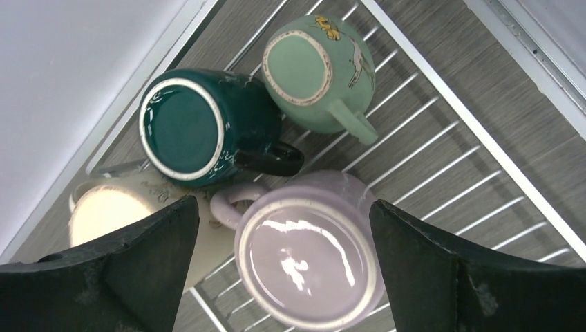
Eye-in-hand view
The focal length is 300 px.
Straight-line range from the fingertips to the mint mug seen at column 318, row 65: 95 mm.
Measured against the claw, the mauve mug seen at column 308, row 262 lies right.
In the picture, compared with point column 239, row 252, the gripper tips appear higher.
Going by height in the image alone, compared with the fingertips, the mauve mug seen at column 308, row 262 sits lower.
